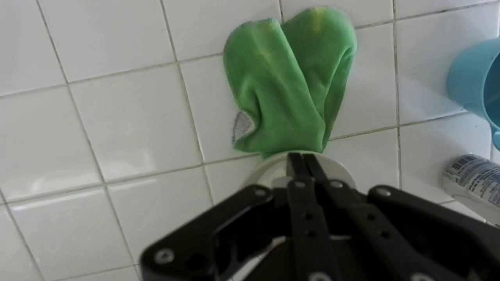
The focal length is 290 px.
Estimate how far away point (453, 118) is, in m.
0.323
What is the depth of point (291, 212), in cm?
9.9
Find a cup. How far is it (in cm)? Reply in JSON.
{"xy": [473, 81], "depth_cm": 26.4}
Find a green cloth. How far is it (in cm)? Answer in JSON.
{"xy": [289, 59], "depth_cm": 27.0}
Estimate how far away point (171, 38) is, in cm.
28.0
